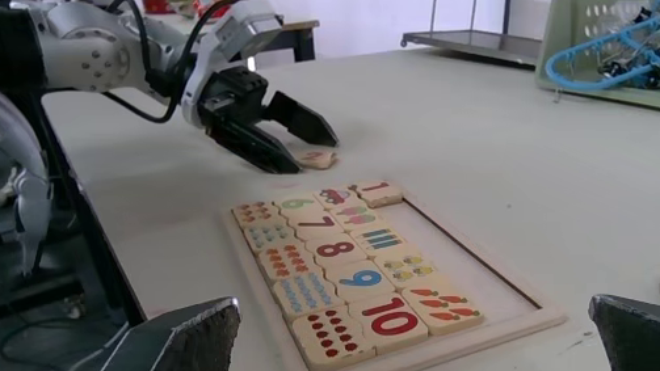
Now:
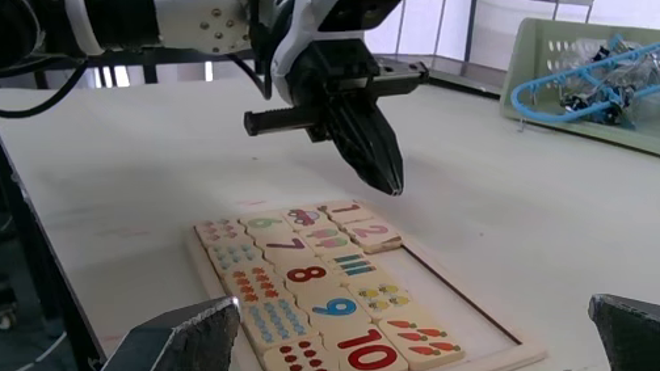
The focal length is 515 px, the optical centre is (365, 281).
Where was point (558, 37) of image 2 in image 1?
[596, 1]
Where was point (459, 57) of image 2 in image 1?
[497, 29]
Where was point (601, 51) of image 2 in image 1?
[643, 12]
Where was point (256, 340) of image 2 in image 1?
[286, 310]
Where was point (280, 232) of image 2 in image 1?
[311, 212]
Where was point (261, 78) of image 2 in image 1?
moved
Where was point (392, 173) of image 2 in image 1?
moved
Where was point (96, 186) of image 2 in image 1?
[143, 178]
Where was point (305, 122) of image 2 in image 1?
moved
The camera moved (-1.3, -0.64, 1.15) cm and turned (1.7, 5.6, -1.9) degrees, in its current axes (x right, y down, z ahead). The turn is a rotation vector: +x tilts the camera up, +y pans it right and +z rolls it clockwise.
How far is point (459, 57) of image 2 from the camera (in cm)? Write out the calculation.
Same point in image 1: (497, 29)
Lens distortion: small
Without the rotation = (497, 29) rotated by (-1.7, -5.6, 1.9) degrees = (451, 56)
Shift in x = 451 - 459 = -8 px, too small to triangulate
Estimated depth ≈ 108.8 cm
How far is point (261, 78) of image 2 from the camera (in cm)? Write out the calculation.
Same point in image 1: it moved, so can't triangulate
Estimated depth ≈ 37.3 cm
